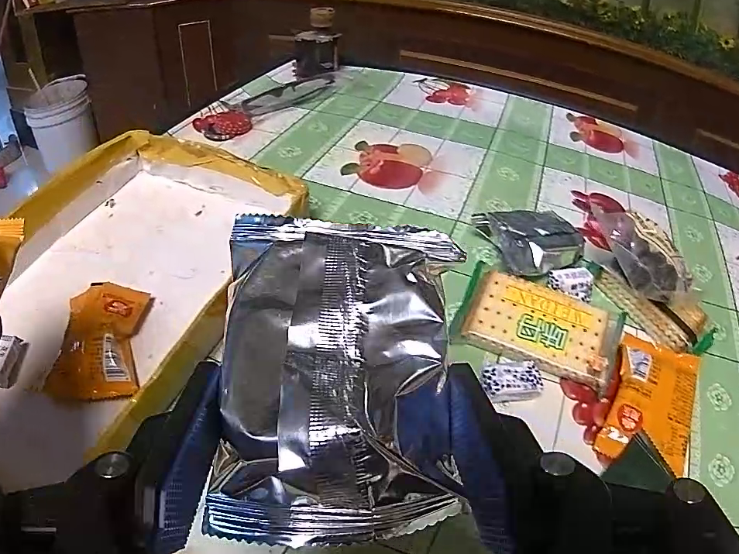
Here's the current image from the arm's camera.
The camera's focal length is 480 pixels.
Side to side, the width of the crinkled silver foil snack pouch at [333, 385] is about 5.4 cm.
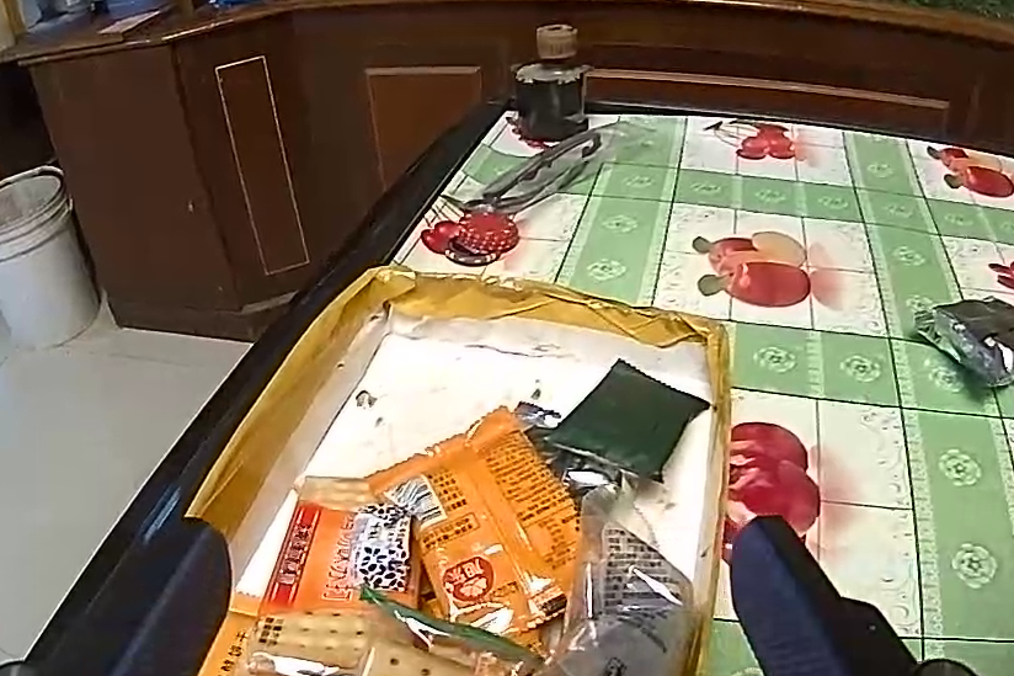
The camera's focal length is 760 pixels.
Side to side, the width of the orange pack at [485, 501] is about 5.9 cm.
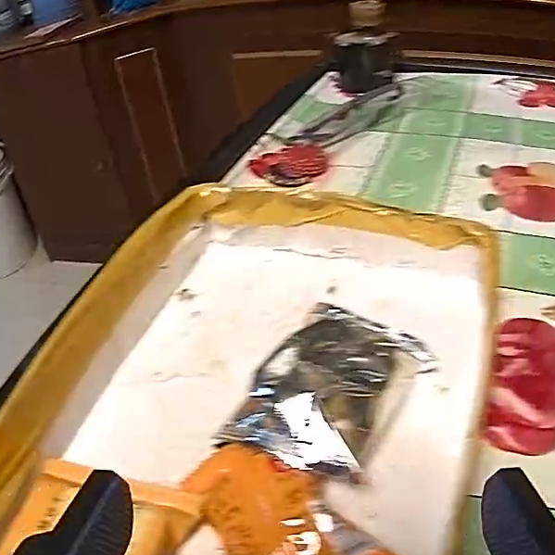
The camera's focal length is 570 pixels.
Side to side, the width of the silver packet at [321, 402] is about 5.9 cm.
